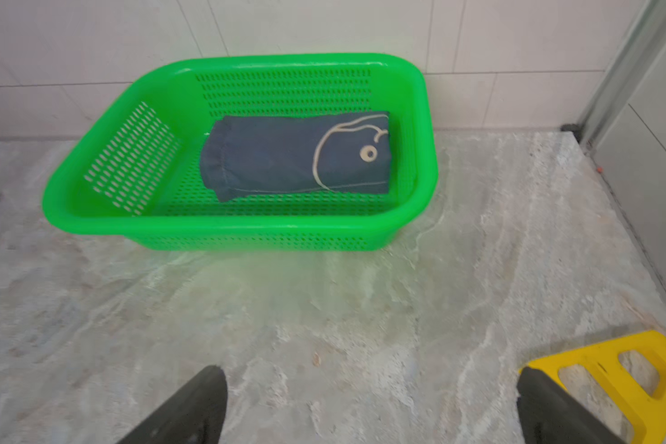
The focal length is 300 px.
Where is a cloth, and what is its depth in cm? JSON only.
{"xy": [262, 154], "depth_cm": 37.4}
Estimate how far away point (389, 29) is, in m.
0.392
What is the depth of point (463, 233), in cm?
35.3
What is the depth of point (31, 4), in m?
0.389
